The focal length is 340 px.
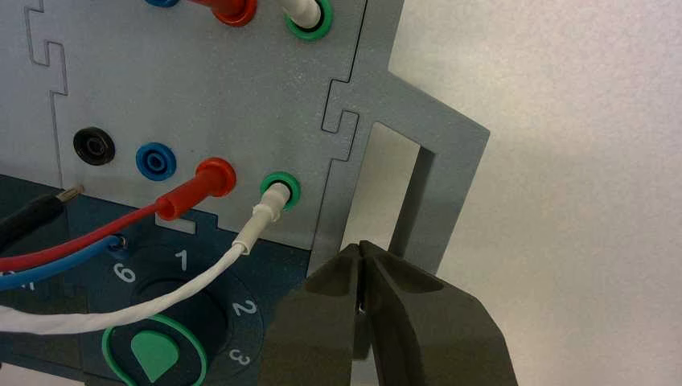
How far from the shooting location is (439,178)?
11.8cm

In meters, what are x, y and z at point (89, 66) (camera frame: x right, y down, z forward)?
(-0.082, -0.041, 0.111)

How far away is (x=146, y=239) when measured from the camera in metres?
0.134

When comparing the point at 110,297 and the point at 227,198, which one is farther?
the point at 110,297

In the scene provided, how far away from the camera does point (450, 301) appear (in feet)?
0.271

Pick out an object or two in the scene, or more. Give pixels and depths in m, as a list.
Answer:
- grey handle [450,172]: 0.117 m

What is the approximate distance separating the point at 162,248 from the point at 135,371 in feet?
0.168

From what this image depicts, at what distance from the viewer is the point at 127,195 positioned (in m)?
0.127

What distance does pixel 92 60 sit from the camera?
0.361ft

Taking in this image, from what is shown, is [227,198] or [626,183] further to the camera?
[626,183]

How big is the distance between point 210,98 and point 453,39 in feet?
0.433

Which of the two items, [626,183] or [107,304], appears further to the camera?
[626,183]

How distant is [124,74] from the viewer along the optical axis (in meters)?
0.111

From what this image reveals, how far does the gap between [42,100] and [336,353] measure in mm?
129

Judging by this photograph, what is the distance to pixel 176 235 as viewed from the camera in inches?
5.23

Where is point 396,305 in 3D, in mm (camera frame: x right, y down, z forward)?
(14, 29, 85)

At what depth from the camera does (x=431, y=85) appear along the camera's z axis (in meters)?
0.188

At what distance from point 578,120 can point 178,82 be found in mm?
199
